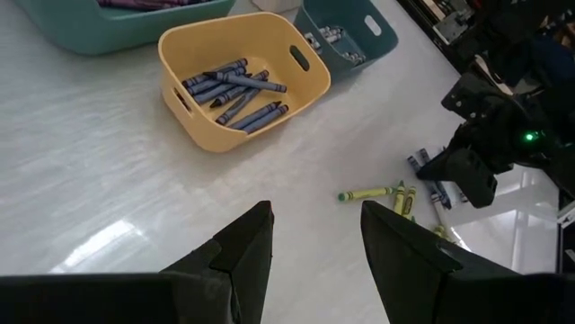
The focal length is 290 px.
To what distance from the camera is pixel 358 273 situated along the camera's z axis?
0.294 metres

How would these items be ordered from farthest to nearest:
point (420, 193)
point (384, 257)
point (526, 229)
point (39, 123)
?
point (526, 229) > point (420, 193) > point (39, 123) > point (384, 257)

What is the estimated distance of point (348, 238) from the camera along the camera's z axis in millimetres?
306

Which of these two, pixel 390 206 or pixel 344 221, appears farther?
pixel 390 206

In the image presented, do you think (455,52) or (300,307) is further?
(455,52)

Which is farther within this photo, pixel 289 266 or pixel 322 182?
pixel 322 182

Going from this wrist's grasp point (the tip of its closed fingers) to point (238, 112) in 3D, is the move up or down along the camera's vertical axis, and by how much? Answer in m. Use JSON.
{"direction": "up", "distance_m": 0.073}

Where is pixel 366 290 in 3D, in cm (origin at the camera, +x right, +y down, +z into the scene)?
(7.6, 12.5, 28.9)

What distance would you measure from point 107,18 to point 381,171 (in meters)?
0.326

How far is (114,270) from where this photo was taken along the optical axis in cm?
19.5

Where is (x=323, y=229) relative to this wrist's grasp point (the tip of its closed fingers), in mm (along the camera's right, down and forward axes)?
(24, 46, 186)

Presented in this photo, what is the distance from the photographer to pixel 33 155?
7.89 inches

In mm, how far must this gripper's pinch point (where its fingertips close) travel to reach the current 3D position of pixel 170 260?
152

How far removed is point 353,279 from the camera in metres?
0.287

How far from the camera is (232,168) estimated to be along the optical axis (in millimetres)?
274

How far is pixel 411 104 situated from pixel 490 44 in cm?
26.2

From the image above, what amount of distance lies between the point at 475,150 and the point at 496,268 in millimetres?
326

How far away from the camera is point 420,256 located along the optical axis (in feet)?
0.216

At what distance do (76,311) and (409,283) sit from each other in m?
0.067

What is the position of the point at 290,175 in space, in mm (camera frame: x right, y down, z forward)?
(1, 12, 304)

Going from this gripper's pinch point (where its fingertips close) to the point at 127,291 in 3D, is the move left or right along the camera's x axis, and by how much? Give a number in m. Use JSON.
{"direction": "left", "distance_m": 0.030}

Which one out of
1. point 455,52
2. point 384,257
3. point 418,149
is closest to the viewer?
point 384,257

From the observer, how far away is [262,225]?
8.5 cm

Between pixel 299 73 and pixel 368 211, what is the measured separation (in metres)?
0.258

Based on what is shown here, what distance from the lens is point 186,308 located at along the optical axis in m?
0.040

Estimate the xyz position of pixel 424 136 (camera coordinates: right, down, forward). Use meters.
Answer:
(0.219, -0.046, 0.473)

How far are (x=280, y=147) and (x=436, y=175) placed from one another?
0.720 feet
